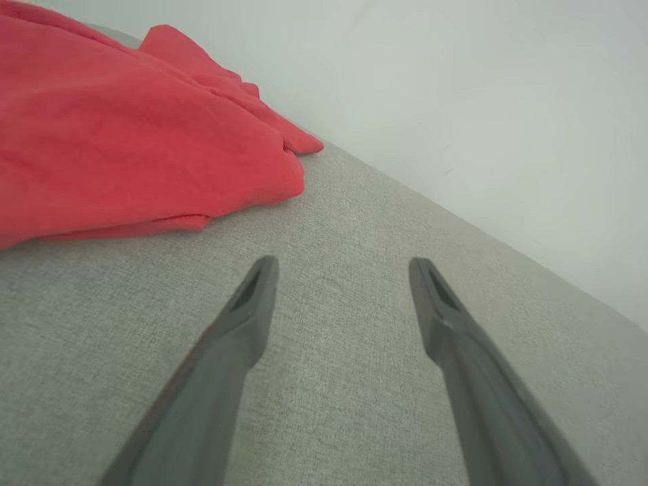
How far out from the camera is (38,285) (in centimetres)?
15.4

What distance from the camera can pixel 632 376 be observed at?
38.1 centimetres

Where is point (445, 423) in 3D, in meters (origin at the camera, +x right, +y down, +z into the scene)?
(0.080, 0.119, 0.207)

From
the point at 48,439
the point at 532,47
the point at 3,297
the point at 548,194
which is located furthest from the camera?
the point at 548,194

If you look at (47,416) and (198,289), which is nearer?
(47,416)

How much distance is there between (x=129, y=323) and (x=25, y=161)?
9.3cm

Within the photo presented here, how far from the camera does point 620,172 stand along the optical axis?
22.64 inches

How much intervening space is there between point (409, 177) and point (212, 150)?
48.5cm

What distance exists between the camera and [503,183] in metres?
0.616

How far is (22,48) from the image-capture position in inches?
7.27

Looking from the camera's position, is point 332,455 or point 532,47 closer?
point 332,455

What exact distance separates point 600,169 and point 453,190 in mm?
260

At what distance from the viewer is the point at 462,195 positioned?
63.9 centimetres

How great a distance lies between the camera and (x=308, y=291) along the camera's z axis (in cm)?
22.4

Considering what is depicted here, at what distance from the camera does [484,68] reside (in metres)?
0.511

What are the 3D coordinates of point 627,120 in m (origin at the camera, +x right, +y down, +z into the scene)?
(0.507, -0.206, 0.526)

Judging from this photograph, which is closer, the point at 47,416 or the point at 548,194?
the point at 47,416

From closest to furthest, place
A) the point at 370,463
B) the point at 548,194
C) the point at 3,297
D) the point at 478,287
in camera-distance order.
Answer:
the point at 3,297 → the point at 370,463 → the point at 478,287 → the point at 548,194

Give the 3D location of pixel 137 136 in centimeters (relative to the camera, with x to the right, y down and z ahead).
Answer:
(-10.5, -6.0, 18.8)

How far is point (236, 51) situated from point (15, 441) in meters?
0.570

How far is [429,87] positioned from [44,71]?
1.665ft

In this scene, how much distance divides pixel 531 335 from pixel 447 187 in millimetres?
373

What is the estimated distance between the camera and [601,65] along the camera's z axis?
0.488 metres
